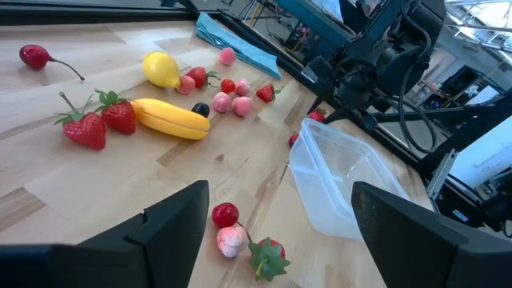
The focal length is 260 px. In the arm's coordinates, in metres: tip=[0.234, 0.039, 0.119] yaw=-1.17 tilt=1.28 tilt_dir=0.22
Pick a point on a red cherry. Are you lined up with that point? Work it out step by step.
Red cherry: pixel (226, 215)
Spot straight below the gripper: below the picture
Offset right in the picture ~ 0.040 m
Offset up in the picture ~ 0.098 m
Picture right, in the arm's axes = (cos(yaw), sin(yaw)) = (cos(-1.17), sin(-1.17)) = (0.390, -0.921)
Picture up, in the arm's axes = (-sin(yaw), cos(yaw)) = (0.921, 0.390)
Move = offset right * picture right + offset up * picture up = 0.040 * (0.390, -0.921) + 0.098 * (0.921, 0.390) = (0.106, 0.001) m
New position = tip + move = (0.234, 0.039) + (0.106, 0.001) = (0.340, 0.040) m
Distance to move = sqrt(0.106**2 + 0.001**2) = 0.106 m
Lined up (within 0.02 m)? 0.106 >= 0.02, so no
